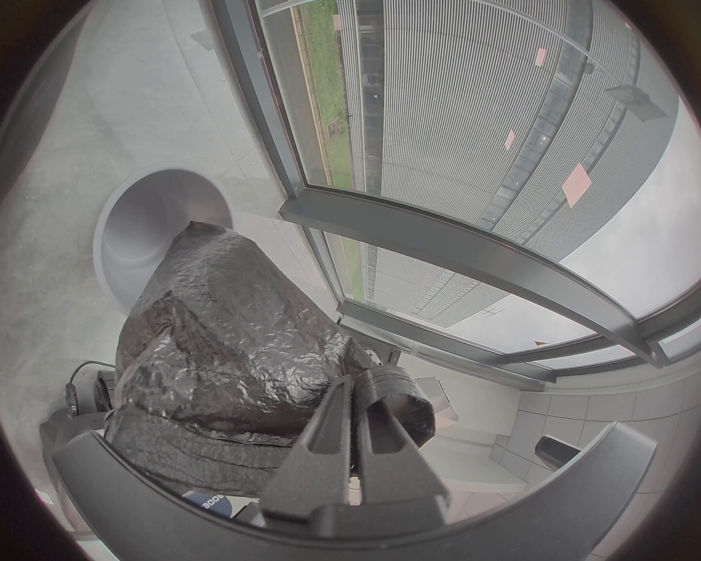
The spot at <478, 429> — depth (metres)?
2.003 m.

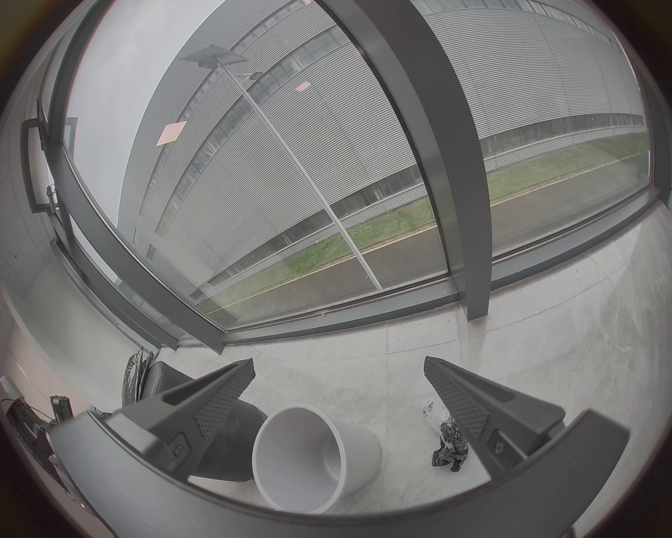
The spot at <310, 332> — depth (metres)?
0.743 m.

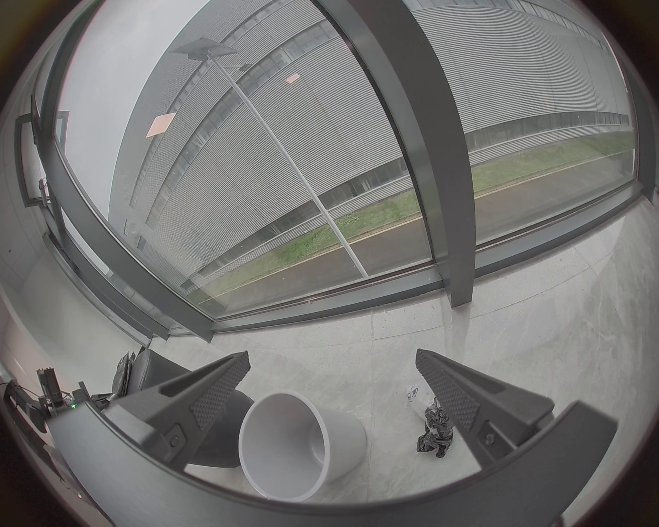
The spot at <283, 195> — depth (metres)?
0.443 m.

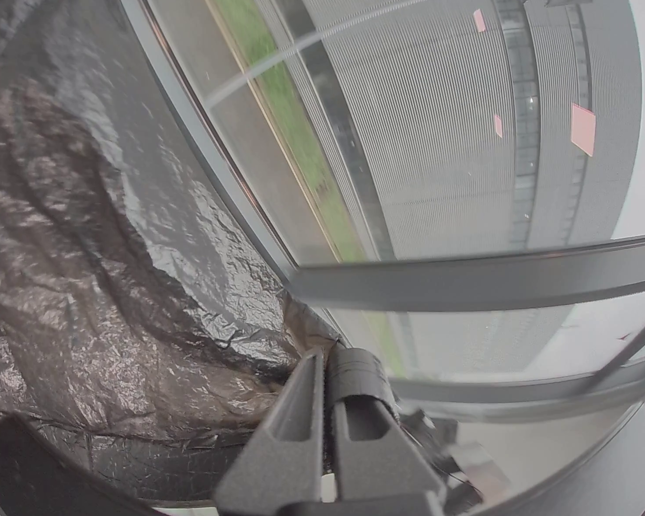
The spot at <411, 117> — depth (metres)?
0.447 m.

